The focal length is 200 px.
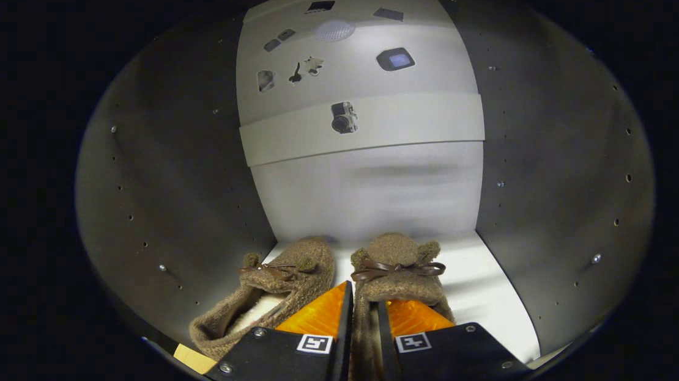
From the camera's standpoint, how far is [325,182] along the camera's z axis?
278 millimetres

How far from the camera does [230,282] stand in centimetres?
21.4

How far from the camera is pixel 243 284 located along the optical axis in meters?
0.156

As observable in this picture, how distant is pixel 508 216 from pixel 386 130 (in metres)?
0.189

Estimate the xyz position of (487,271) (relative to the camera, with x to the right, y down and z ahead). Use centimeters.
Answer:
(17.6, 11.2, 17.4)

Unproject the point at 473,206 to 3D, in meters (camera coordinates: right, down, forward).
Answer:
(0.191, 0.025, 0.242)

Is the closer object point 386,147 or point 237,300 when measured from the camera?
point 237,300

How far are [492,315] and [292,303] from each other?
193 mm

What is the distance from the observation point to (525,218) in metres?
0.128

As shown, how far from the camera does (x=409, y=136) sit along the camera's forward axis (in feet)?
0.756

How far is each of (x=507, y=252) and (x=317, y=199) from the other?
266 mm

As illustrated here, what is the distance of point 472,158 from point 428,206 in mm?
99

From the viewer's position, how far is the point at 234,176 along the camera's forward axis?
26.5 cm

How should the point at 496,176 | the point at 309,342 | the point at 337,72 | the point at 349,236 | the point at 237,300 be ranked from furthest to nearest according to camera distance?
the point at 349,236 → the point at 337,72 → the point at 496,176 → the point at 237,300 → the point at 309,342

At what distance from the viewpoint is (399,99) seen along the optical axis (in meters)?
0.218

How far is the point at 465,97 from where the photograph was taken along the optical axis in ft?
0.635

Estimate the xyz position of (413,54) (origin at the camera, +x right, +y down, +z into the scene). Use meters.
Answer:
(0.088, -0.209, 0.191)

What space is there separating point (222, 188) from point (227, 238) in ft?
0.249

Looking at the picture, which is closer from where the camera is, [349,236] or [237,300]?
[237,300]

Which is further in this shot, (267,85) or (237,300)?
(267,85)

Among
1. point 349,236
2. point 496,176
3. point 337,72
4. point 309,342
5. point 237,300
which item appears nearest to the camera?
point 309,342

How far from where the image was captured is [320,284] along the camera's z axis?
177mm

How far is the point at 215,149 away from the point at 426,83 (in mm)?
290
